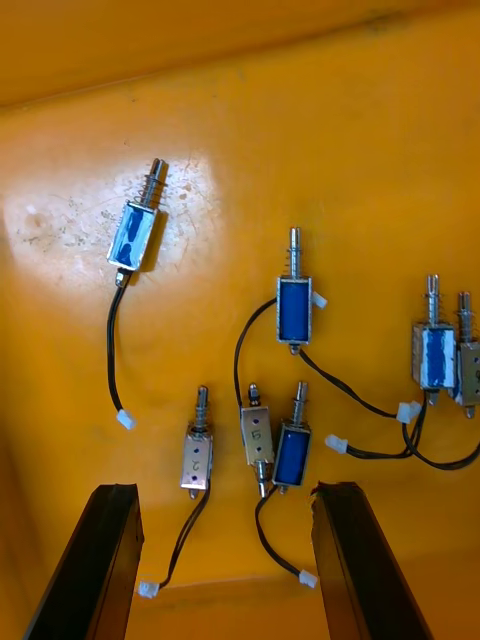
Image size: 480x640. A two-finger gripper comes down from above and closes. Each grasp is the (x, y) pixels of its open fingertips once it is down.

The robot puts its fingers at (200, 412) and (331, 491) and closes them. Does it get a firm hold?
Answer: No

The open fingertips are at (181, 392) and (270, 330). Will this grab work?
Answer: No

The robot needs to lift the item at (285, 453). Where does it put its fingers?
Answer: [[229, 443], [326, 440]]

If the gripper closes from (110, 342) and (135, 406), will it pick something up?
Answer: No

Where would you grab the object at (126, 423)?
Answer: [[94, 367], [132, 357]]

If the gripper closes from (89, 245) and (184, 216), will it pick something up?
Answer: Yes

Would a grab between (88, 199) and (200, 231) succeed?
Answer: Yes

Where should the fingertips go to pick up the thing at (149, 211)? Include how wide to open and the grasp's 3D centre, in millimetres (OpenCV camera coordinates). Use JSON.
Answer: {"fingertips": [[105, 210], [180, 237]], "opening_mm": 38, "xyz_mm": [-42, -41, 187]}

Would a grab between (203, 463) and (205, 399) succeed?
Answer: No

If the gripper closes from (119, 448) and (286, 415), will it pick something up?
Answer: No

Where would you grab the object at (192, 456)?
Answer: [[191, 508], [212, 349]]

